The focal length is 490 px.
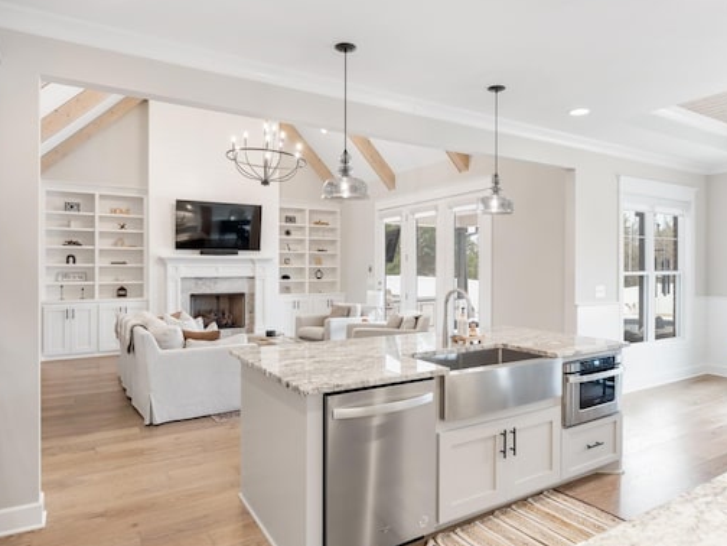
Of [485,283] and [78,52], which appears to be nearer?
[78,52]

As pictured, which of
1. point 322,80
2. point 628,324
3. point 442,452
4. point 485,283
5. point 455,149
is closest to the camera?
point 442,452

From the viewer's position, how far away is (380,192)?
9.10 meters

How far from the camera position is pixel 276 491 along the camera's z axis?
2.42 meters

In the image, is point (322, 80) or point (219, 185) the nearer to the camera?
point (322, 80)

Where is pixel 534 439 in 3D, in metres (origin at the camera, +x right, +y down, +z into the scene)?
(0.98, 0.96, 2.80)

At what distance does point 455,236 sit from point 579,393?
15.0ft

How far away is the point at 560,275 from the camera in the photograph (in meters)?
5.47

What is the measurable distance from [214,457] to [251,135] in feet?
22.7

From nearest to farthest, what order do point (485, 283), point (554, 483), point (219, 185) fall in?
point (554, 483) → point (485, 283) → point (219, 185)

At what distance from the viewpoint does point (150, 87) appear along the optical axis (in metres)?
3.01

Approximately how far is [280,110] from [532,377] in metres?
2.39

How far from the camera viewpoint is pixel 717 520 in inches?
37.9

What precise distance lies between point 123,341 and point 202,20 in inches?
150

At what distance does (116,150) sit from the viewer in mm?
8231

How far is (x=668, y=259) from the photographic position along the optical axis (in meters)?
6.16

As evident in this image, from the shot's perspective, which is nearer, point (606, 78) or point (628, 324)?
point (606, 78)

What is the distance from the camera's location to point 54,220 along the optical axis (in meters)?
7.87

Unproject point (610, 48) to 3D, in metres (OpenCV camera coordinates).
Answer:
(1.55, -1.41, 3.05)

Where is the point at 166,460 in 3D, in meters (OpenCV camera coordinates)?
(-1.42, 1.35, 3.59)

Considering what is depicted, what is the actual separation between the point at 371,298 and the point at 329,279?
7.43 feet

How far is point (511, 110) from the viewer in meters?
4.25

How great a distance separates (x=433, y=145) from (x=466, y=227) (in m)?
3.21
